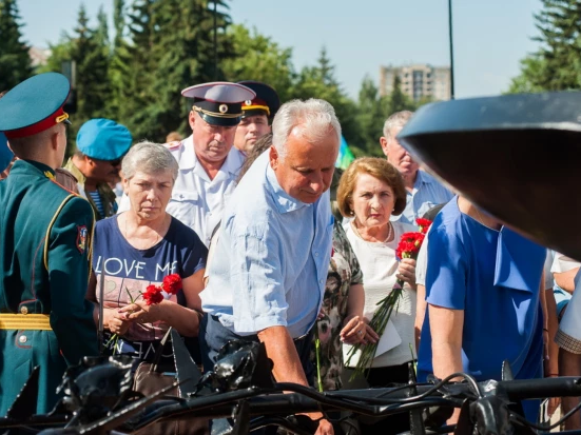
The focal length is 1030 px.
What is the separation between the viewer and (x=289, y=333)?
11.4 ft

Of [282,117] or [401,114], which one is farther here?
[401,114]

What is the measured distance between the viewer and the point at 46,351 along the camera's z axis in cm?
381

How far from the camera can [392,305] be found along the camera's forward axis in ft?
18.6

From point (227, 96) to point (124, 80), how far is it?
2330 inches

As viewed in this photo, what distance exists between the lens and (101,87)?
61.9 m

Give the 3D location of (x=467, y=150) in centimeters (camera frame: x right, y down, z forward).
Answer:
(22, -8, 128)

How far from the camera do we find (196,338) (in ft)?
16.2

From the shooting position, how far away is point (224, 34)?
190 feet

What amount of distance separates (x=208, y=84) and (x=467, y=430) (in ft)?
17.0

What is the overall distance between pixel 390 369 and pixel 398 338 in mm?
210

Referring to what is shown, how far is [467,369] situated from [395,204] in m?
2.55

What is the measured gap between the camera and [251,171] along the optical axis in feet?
12.3

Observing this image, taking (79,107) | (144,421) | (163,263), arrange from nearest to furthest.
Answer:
(144,421), (163,263), (79,107)

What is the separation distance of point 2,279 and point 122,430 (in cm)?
230

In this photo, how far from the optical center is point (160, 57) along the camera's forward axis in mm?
59911

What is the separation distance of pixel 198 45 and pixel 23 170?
54389 millimetres

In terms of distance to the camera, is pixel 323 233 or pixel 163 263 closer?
pixel 323 233

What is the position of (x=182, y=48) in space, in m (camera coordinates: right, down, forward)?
(-5.99, -9.40, 57.35)

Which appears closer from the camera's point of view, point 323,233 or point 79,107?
point 323,233

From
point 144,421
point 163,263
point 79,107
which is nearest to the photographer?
point 144,421

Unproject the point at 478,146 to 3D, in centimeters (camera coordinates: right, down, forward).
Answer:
(23, -9, 127)

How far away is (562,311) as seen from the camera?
16.3 ft
